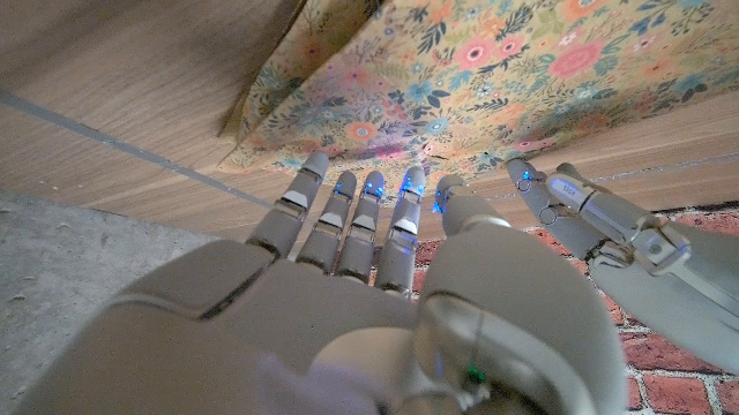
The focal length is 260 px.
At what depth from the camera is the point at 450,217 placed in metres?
0.10

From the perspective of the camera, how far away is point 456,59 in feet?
0.42

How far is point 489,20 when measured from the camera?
112 mm

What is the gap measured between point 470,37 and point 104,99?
239mm

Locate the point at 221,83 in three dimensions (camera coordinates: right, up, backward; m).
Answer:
(-0.101, 0.081, -0.170)

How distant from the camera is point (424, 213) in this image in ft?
1.51

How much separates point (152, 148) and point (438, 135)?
0.25 meters

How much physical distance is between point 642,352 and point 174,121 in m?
0.79

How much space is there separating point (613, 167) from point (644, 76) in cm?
21.7

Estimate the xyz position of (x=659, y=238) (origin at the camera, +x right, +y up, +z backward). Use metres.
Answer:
(0.157, -0.011, -0.141)

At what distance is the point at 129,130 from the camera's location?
0.21 metres

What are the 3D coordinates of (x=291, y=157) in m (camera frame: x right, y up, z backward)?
(-0.063, 0.042, -0.195)

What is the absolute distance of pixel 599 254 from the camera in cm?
17.7

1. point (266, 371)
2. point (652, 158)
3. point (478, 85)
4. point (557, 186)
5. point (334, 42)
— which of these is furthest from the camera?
point (652, 158)

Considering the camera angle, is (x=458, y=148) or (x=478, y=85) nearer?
(x=478, y=85)

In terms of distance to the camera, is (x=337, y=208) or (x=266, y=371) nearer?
(x=266, y=371)

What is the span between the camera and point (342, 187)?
15.3 centimetres

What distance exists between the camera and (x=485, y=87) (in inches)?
5.86

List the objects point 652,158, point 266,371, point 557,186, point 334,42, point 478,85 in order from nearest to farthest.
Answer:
point 266,371
point 334,42
point 478,85
point 557,186
point 652,158

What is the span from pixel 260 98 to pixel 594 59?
7.46 inches

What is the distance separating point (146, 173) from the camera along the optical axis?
0.28m

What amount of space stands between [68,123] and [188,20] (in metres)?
0.16

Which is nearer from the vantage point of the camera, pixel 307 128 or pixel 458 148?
pixel 307 128
